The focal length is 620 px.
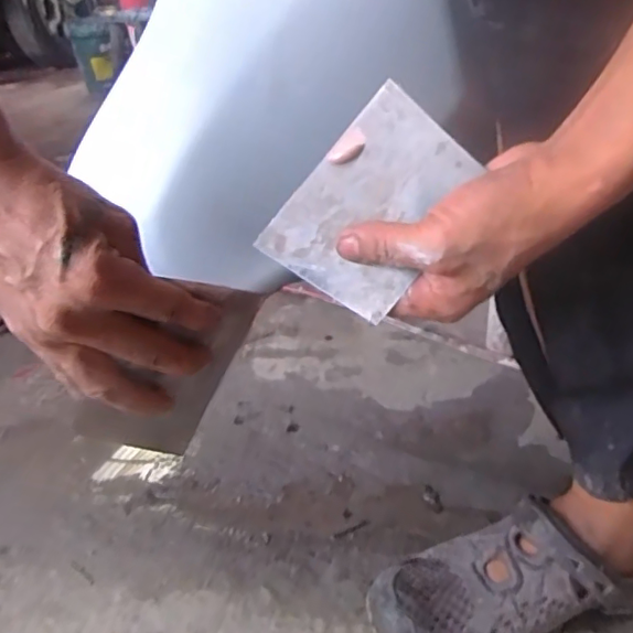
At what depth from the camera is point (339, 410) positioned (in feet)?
2.478

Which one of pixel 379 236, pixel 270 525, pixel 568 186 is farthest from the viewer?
pixel 270 525

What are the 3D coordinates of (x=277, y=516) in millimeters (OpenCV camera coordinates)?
(-39, 201, 619)

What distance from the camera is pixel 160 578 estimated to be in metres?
0.554

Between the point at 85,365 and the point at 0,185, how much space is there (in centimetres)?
9.8

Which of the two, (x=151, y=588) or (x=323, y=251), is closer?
(x=323, y=251)

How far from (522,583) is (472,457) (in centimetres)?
22.3

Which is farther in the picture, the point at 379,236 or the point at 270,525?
the point at 270,525

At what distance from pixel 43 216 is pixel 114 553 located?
0.405 m

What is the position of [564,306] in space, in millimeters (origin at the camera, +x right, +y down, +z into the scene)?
(162, -7, 404)

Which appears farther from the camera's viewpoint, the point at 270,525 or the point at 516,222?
the point at 270,525

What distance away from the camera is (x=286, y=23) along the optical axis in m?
0.390

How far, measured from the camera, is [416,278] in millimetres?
337

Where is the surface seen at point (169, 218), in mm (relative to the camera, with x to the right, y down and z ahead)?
(-95, -63, 401)

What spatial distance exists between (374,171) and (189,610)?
0.396 meters

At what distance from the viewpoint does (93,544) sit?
0.600 metres

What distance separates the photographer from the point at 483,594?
45.6cm

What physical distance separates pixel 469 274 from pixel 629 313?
149 millimetres

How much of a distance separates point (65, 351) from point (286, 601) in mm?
320

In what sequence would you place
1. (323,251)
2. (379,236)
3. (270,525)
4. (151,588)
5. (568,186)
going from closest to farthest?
(568,186), (379,236), (323,251), (151,588), (270,525)

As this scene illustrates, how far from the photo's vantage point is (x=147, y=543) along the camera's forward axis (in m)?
0.597

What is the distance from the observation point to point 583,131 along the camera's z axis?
28.0cm

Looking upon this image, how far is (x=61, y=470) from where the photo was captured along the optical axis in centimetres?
70.5
